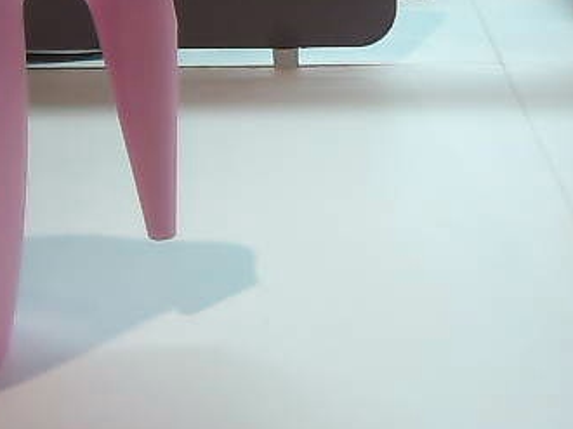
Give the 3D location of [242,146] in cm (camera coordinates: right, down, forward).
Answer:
(-3.2, -5.0, 58.4)

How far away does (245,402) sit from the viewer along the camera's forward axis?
13.74 inches

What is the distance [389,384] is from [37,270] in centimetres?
21.4

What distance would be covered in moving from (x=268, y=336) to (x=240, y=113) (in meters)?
0.289

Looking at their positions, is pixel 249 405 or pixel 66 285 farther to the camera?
pixel 66 285

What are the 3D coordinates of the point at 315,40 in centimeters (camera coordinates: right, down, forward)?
(2.6, -15.8, 71.1)

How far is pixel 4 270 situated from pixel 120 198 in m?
0.177

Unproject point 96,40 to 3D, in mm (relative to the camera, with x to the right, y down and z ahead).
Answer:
(-173, -159, 735)

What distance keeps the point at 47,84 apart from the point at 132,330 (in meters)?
0.391

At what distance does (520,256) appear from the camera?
1.430ft

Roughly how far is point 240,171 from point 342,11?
0.736 ft

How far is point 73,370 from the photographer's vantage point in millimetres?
375

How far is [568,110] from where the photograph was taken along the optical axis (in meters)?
0.616

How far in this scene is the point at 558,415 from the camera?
329 mm

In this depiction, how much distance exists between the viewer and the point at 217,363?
1.222 feet

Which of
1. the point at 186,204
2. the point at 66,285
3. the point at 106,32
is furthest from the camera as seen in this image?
the point at 186,204

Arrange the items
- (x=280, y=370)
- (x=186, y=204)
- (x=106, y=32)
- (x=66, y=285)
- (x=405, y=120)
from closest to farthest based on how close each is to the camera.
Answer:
1. (x=106, y=32)
2. (x=280, y=370)
3. (x=66, y=285)
4. (x=186, y=204)
5. (x=405, y=120)

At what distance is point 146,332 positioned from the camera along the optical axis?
39.6cm

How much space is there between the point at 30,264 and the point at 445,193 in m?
0.253

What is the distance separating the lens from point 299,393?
0.351m

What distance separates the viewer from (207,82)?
708mm

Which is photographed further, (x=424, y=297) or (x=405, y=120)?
(x=405, y=120)

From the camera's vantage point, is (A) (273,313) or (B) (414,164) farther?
(B) (414,164)
